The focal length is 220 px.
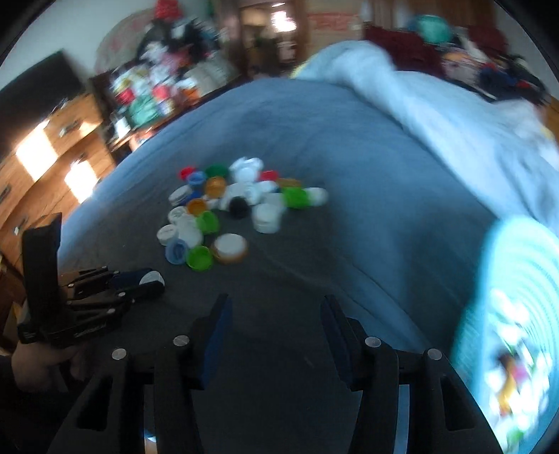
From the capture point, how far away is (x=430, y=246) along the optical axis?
24.5cm

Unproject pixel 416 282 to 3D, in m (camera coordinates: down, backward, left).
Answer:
(0.061, -0.210, -0.158)

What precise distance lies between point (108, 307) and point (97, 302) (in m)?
0.013

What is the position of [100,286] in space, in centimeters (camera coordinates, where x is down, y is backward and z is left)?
(6.4, -18.2, 20.6)

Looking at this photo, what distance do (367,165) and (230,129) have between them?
353 mm

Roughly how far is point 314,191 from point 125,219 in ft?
1.039

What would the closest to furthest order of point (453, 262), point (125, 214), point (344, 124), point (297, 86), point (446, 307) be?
point (446, 307)
point (453, 262)
point (125, 214)
point (344, 124)
point (297, 86)

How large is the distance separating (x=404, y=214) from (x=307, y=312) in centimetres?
21.1

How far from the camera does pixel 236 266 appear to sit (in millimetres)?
235

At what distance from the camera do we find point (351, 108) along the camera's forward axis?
634mm

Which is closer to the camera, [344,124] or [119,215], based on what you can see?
[119,215]

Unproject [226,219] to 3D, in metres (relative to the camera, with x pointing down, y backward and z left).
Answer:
(-0.011, -0.291, 0.072)

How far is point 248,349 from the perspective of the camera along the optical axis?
0.171 m

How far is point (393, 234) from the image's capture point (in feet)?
0.853

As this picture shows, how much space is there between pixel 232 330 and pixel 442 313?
0.227 meters

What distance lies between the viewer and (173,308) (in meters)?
0.198

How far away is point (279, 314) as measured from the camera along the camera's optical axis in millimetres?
194

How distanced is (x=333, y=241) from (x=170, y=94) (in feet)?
4.946

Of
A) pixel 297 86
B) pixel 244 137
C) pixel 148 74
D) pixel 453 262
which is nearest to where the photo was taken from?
pixel 453 262

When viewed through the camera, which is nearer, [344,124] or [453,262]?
[453,262]

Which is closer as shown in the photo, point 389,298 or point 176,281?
point 389,298

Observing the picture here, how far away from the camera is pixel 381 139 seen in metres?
0.468

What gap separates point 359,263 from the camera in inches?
9.15
